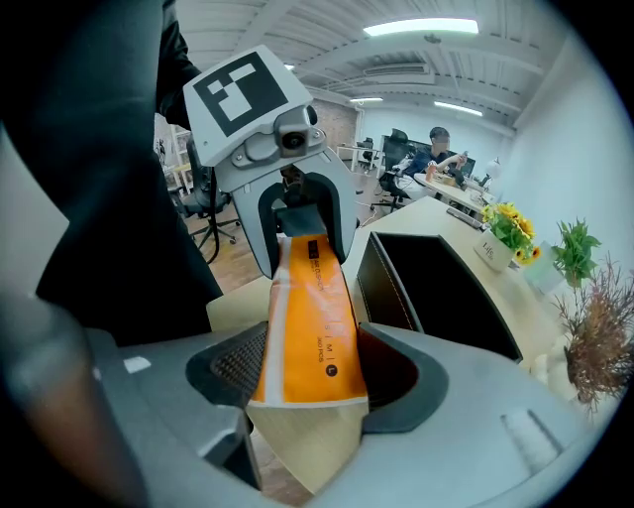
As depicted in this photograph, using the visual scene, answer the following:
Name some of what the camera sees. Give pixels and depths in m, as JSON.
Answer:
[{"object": "box", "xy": [436, 288], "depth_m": 0.198}, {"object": "pack", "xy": [309, 317], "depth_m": 0.094}]

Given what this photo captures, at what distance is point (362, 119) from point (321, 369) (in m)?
6.221

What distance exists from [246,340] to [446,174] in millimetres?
2041

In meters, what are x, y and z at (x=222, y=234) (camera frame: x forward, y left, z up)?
(1.544, 1.094, 0.169)

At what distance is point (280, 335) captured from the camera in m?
0.084

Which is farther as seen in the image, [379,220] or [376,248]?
[379,220]

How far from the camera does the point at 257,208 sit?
125 millimetres

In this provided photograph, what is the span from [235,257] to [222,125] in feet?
4.691

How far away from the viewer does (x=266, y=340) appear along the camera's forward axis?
0.267ft

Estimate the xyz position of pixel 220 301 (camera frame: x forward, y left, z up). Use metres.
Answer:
(0.207, 0.155, -0.083)

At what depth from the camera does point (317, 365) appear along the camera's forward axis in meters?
0.069

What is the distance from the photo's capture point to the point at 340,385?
0.200ft

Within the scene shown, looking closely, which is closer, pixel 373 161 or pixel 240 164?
pixel 240 164

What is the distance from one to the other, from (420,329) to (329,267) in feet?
0.321

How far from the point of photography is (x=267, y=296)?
22.3cm

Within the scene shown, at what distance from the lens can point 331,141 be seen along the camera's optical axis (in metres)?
4.288

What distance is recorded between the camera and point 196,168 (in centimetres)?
93.6

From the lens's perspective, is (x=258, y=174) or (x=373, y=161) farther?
(x=373, y=161)
